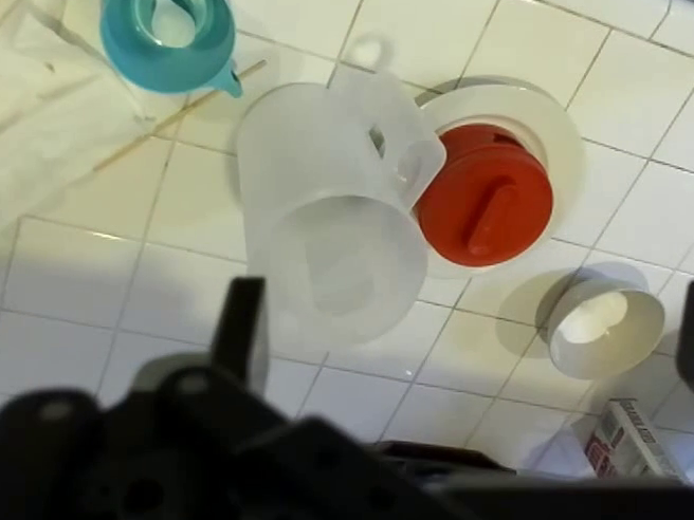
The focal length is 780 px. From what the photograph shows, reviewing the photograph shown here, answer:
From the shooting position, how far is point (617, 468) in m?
0.950

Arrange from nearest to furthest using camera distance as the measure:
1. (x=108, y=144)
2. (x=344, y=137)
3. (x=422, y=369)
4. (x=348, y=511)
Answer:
(x=348, y=511)
(x=344, y=137)
(x=108, y=144)
(x=422, y=369)

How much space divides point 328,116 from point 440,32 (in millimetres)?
132

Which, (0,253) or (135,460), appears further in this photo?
(0,253)

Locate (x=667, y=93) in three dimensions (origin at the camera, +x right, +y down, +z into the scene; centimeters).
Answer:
(30.0, -15.7, 72.5)

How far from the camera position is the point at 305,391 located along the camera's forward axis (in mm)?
877

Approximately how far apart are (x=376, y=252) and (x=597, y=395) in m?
0.498

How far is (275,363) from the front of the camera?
0.846 m

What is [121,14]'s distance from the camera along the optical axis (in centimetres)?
56.7

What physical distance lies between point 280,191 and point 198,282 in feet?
0.922

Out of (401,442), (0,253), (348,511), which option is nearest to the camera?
(348,511)

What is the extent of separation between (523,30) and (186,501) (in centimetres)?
62.0

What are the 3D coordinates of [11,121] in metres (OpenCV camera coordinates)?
(-0.273, -0.113, 0.620)

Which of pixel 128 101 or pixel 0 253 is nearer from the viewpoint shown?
pixel 128 101

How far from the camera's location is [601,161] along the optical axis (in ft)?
2.487

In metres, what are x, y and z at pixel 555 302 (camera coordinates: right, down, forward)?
(0.229, 0.046, 0.860)

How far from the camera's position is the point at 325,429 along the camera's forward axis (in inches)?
3.87

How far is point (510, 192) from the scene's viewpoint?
2.180 feet

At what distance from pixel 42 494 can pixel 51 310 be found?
0.713m

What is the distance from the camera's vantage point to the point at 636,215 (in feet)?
2.639

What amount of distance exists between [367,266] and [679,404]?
23.31 inches

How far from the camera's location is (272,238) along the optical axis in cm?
51.6

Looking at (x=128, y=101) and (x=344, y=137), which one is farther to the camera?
(x=128, y=101)
